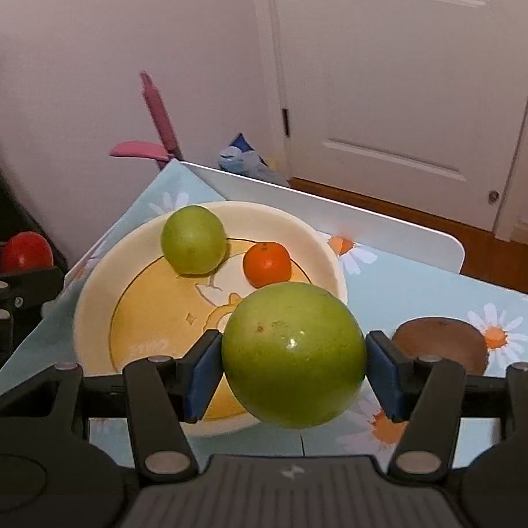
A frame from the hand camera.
<question>For my lab report, what is the width of the big green fruit near 292,346? Roughly is fine. Tell me briefly.</question>
<answer>Close to 4 centimeters.</answer>
<question>What is the depth value of the big green fruit near 292,346? Roughly is fine. Tell me briefly.</question>
<answer>Approximately 11 centimeters.</answer>
